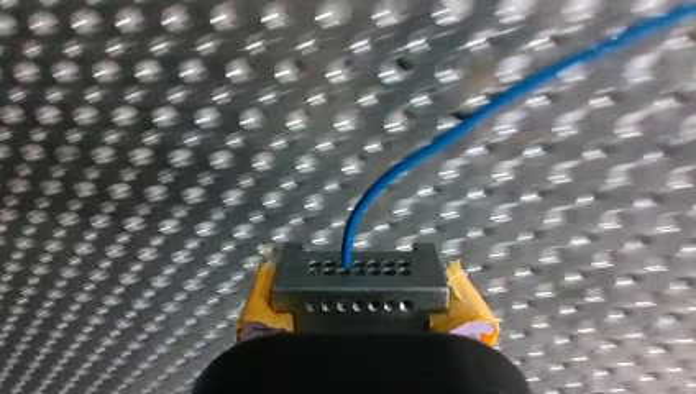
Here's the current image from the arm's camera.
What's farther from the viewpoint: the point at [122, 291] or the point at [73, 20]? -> the point at [122, 291]
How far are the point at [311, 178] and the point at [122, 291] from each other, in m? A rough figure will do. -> around 0.15m
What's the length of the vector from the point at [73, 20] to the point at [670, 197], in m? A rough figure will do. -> around 0.24m
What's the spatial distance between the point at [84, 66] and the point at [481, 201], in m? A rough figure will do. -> around 0.17m
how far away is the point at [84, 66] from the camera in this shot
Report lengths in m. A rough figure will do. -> around 0.21m
